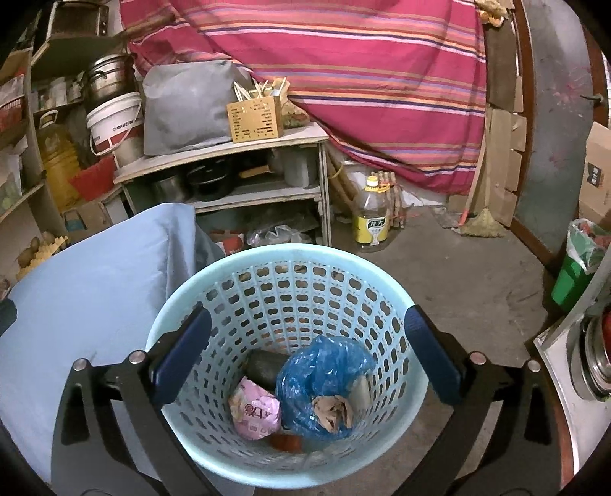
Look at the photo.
**Quick check: how far is the blue plastic bag seen at x=316, y=378 from the oil bottle seen at x=372, y=218 in centimeters? Number only.**
80.6

**The oil bottle seen at x=372, y=218 — depth in centimeters? Number only.**
95.4

**Where along the depth axis is the spot at pixel x=105, y=291, counting from the camera in centimeters? Number only.**
25.8

**Say how far the pink wrapper seen at x=254, y=414 is from the striped red cloth seen at x=362, y=76. In centimeters, please. Number only.**
111.1

**Relative to the camera, is the pink wrapper seen at x=254, y=414 nearer than the striped red cloth seen at x=362, y=76? Answer yes or no.**
Yes.

**Is the separation between the light blue perforated basket seen at x=290, y=260 and the camera under 20 cm? Answer yes or no.**
No.

**So how far away from us is the blue plastic bag seen at x=316, y=378 in this picture in centimeters? Number only.**
23.9

